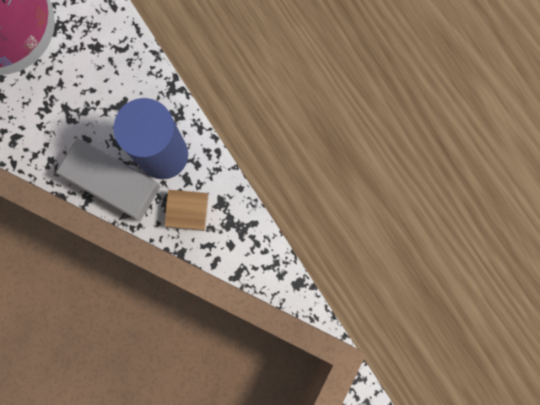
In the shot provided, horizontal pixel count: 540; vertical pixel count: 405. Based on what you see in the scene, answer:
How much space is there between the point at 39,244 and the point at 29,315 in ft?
0.14

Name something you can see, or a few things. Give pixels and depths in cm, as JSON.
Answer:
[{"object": "block", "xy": [186, 210], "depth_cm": 47.8}]

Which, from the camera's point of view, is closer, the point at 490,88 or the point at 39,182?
the point at 39,182

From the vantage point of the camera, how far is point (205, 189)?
1.616ft

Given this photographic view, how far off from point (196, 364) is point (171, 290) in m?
0.04

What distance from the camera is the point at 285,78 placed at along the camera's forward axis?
1.27 meters

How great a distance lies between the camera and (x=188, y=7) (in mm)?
1279

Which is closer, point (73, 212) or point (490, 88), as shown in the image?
point (73, 212)

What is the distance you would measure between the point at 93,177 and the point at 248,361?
0.14 meters

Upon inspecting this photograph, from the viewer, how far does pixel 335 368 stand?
40.7 cm

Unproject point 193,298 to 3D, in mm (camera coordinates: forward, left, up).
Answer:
(482, 45, -56)

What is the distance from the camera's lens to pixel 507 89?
1267 millimetres

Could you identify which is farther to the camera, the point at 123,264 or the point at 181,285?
the point at 123,264

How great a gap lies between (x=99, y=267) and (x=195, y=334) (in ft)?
0.23

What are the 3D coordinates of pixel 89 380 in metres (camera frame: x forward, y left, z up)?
(0.476, 0.105, -0.104)

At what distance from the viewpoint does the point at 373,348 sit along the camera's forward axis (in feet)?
4.01

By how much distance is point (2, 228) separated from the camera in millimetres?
486

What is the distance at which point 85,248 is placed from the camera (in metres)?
0.48
